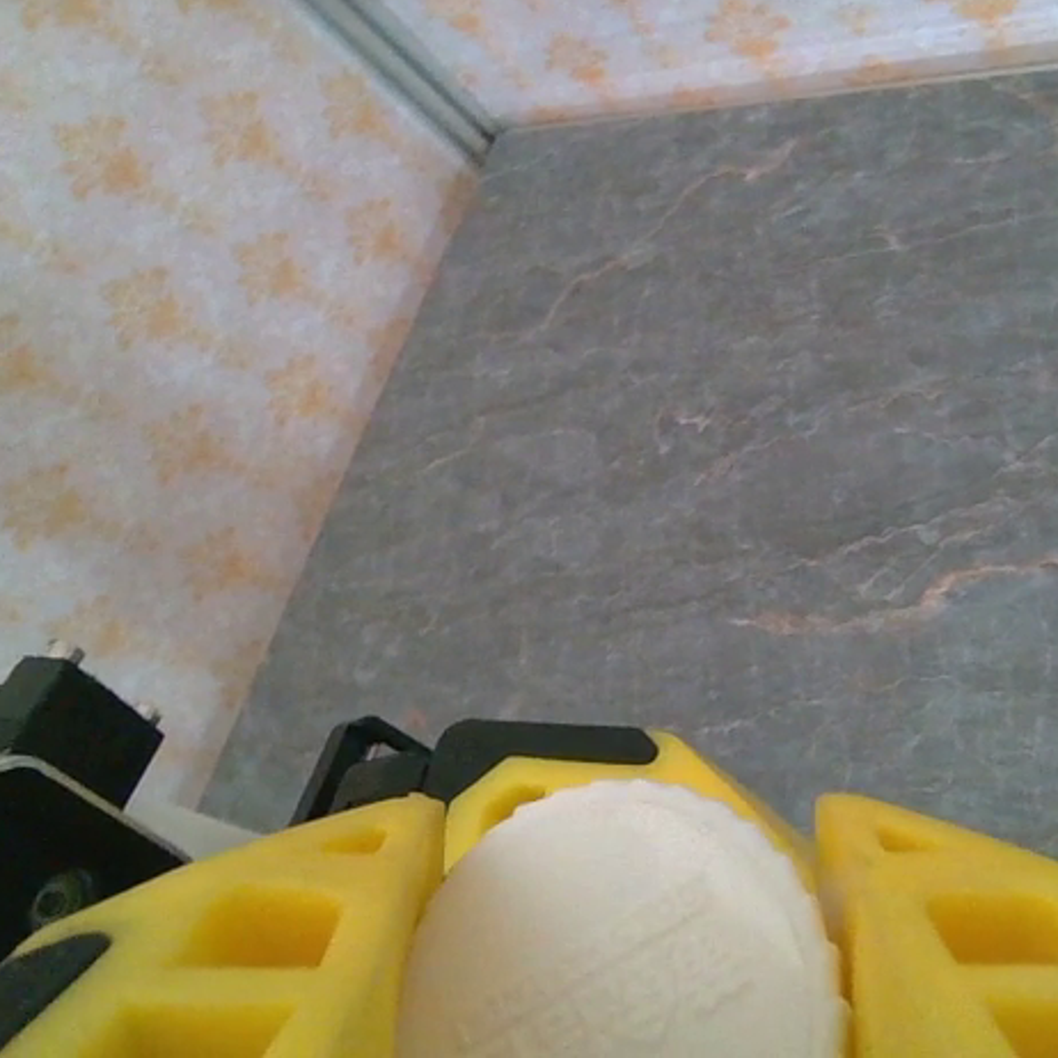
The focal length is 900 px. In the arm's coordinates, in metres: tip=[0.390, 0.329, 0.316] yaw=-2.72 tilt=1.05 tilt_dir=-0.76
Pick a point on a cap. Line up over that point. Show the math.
Cap: pixel (624, 878)
Spot straight below the gripper: (640, 837)
Error right in the image ≈ 0.004 m
Error up in the image ≈ -0.005 m
Image right, in the arm's axes = (cos(yaw), sin(yaw)) = (cos(-2.72), sin(-2.72)) = (-0.912, -0.409)
Image up, in the arm's axes = (-sin(yaw), cos(yaw)) = (0.409, -0.912)
Move = error right × image right + error up × image up = 0.004 × (-0.912, -0.409) + (-0.005) × (0.409, -0.912) = (-0.006, 0.003) m
Goal = tip + move = (0.390, 0.329) + (-0.006, 0.003) = (0.384, 0.332) m
Length of the move = √((-0.006)² + 0.003²) = 0.007 m
Lined up already (within 0.02 m)? 0.007 < 0.02, so yes
